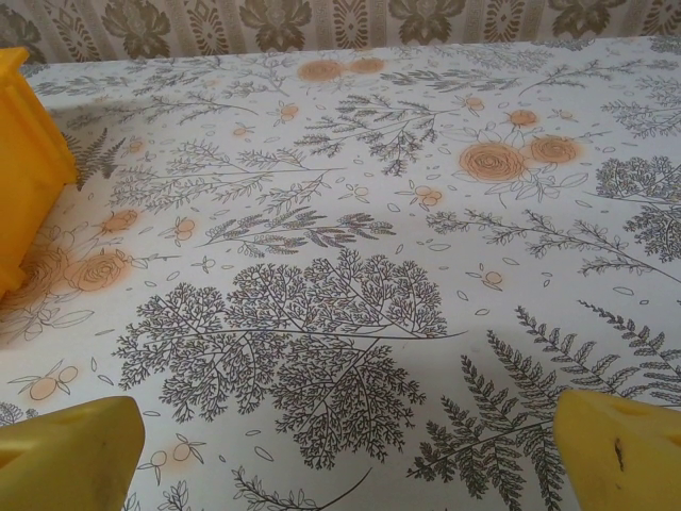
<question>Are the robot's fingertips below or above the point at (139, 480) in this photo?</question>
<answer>Above.</answer>
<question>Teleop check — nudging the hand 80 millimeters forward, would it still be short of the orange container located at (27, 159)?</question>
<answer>Yes.</answer>
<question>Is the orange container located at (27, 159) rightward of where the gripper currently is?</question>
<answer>No.</answer>
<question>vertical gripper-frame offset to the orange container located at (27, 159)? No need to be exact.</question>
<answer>Up: 22 millimeters.</answer>
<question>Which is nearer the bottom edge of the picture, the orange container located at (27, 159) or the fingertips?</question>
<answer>The fingertips.</answer>
